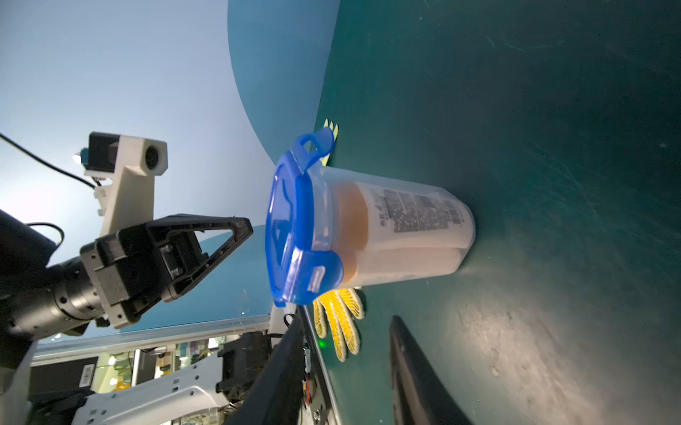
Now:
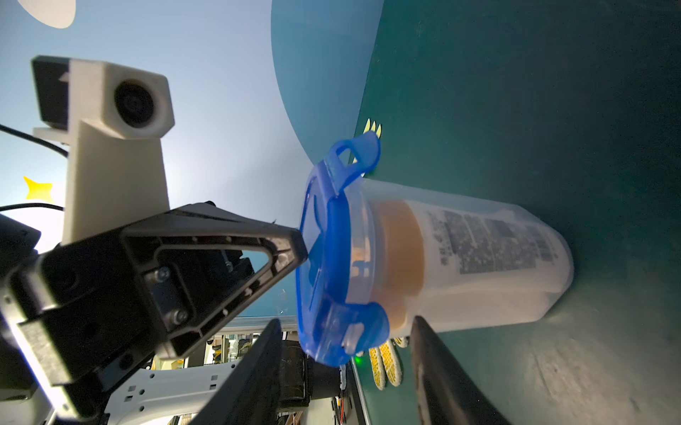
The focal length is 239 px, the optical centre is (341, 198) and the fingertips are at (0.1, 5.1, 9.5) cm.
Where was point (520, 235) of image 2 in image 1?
[438, 206]
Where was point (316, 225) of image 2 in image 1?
[285, 200]
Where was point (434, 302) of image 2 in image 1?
[377, 256]
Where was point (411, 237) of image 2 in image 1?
[359, 206]
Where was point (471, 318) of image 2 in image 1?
[404, 268]
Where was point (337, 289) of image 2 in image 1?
[304, 242]
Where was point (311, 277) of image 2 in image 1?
[280, 242]
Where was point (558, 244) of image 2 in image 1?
[465, 213]
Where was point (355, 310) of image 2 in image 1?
[318, 254]
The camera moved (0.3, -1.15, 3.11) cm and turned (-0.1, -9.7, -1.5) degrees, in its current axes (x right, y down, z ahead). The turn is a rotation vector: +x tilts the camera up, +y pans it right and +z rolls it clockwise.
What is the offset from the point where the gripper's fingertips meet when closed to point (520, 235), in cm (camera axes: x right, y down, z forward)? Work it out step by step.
In image 1: (438, 206)
Lens distortion: small
With the camera's turn undone = (438, 206) rotated by (0.1, 9.7, 1.5) degrees = (489, 210)
Parallax in x = 489 − 520 = -31 px
Pixels from centre = 489 − 341 = 148 px
Depth = (focal length × move right − pixels from centre × move ahead) / parallax = (239 × 0.3 − 148 × 3.11) / (-31) = (71.7 − 460.28) / (-31) = -388.58 / (-31) = 12.5 cm
Right of the camera = (x − centre x) × depth / focal length = (520 − 341) × 12.5 / 239 = 9.4 cm
Down from the camera = (y − centre y) × depth / focal length = (235 − 198) × 12.5 / 239 = 1.9 cm
From the fingertips = (right, down, depth) − fingertips = (9.4, 1.9, 12.5) − (0.1, 5.1, 9.5) = (9.3, -3.2, 3.0) cm
Is that point where the fingertips would close? no
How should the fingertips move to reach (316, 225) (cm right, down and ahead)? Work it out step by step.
In image 1: (285, 200)
Lens distortion: small
With the camera's turn undone = (285, 200) rotated by (0.1, 9.7, 1.5) degrees = (326, 199)
Parallax in y = 199 − 225 = -26 px
Pixels from centre = 199 − 198 = 1 px
Depth = (focal length × move down − pixels from centre × move ahead) / parallax = (239 × (-1.15) − 1 × 3.11) / (-26) = (-274.85 − 3.11) / (-26) = -277.96 / (-26) = 10.7 cm
Right of the camera = (x − centre x) × depth / focal length = (316 − 341) × 10.7 / 239 = -1.1 cm
Down from the camera = (y − centre y) × depth / focal length = (225 − 198) × 10.7 / 239 = 1.2 cm
From the fingertips = (right, down, depth) − fingertips = (-1.1, 1.2, 10.7) − (0.1, 5.1, 9.5) = (-1.2, -3.9, 1.2) cm
Is that point where the fingertips would close? no
